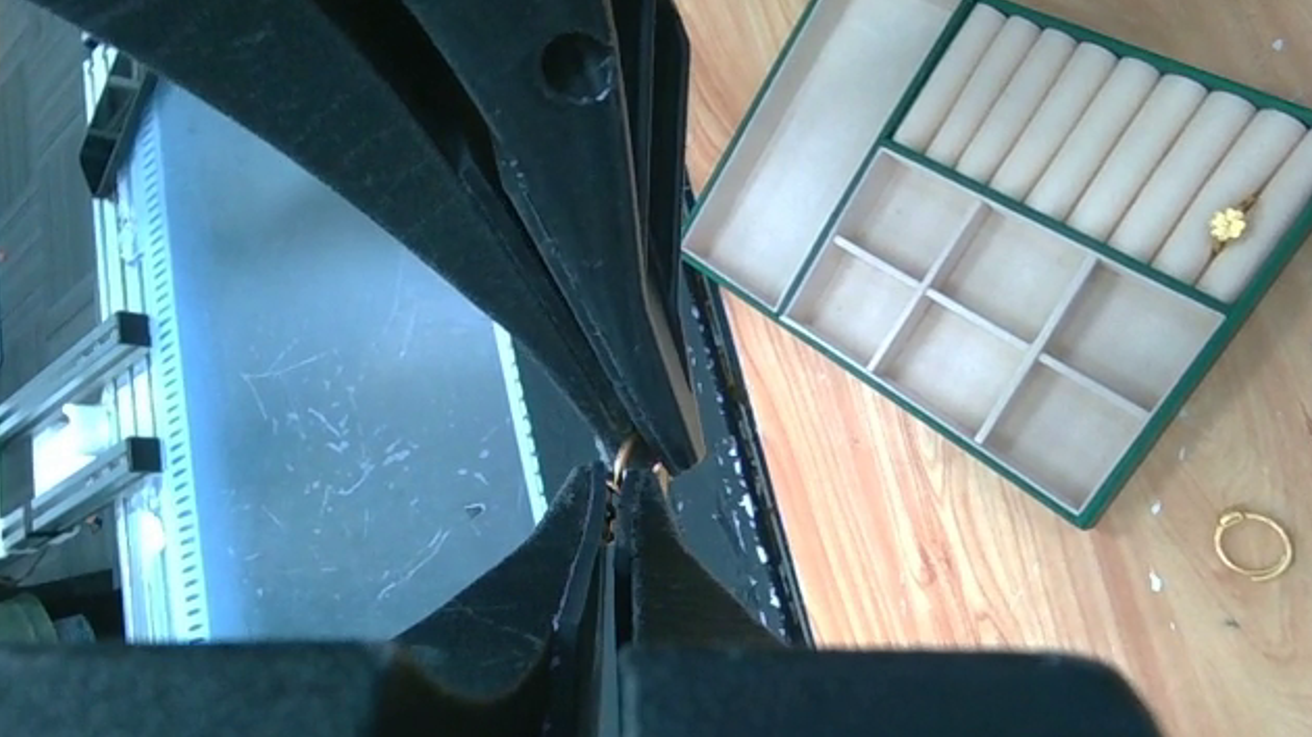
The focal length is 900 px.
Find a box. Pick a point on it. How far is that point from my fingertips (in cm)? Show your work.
Where the fingertips would meet: pixel (617, 491), depth: about 14.9 cm
Box: pixel (1015, 207), depth: about 33.8 cm
Ahead = object depth - fingertip depth = 33.8 - 14.9 = 18.9 cm
Right of the fingertips: about 14.3 cm
Down from the fingertips: about -8.3 cm
Total distance = sqrt(ahead^2 + right^2 + down^2) = sqrt(18.9^2 + 14.3^2 + (-8.3)^2) = 25.1 cm
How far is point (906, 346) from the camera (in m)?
0.37
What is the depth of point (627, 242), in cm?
12.2
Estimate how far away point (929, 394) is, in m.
0.36
